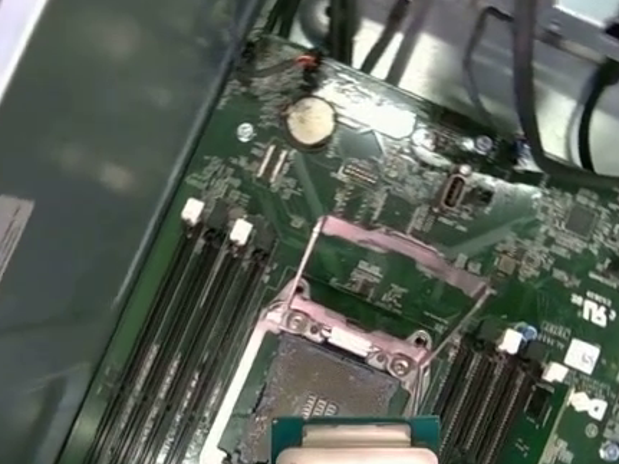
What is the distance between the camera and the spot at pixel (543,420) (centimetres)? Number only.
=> 21.0
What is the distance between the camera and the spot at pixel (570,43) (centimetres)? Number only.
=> 26.3
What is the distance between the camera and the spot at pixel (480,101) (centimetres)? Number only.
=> 26.0
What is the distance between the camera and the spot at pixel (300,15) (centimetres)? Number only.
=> 26.7
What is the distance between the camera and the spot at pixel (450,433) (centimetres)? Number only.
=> 23.0
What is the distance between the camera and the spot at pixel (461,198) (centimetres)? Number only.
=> 24.2
